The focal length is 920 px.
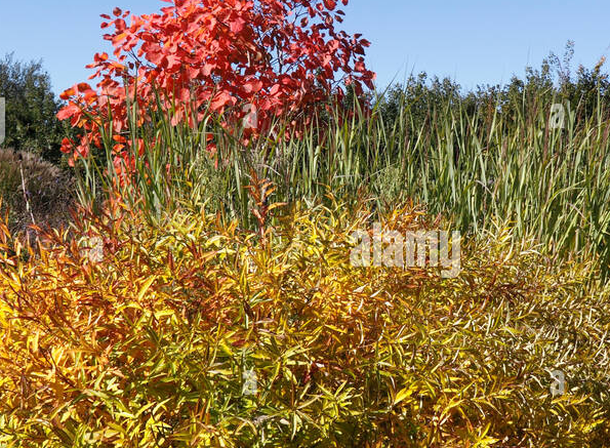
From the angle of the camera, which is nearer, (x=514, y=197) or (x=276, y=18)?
(x=514, y=197)

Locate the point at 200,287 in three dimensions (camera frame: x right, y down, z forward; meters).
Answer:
(-0.36, 0.22, 3.23)

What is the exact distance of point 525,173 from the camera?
5.02 meters

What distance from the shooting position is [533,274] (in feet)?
12.6

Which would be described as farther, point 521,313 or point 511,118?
point 511,118

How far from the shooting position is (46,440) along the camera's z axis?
10.5 feet

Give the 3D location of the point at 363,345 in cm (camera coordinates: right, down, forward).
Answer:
(20, 43, 321)

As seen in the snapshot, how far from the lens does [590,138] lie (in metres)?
5.61

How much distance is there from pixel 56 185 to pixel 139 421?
1243 centimetres

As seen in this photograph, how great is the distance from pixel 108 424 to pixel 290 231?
3.62 ft

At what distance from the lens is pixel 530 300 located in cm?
365

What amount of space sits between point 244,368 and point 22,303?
0.91m

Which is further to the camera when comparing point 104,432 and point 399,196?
point 399,196

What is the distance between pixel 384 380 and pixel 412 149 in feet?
8.51

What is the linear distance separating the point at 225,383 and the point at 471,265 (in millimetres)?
1150

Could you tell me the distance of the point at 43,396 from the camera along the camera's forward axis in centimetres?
323

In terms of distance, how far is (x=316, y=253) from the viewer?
3.40 metres

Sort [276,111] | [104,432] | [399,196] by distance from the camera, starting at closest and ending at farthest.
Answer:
1. [104,432]
2. [399,196]
3. [276,111]

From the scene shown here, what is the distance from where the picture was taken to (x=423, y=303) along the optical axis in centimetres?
344

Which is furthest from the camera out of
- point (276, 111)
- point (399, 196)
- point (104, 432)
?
point (276, 111)

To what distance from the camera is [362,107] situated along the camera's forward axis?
6387mm

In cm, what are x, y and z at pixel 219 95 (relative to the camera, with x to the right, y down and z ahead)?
(-51, -78, 587)

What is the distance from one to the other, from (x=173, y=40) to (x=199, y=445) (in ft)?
12.9
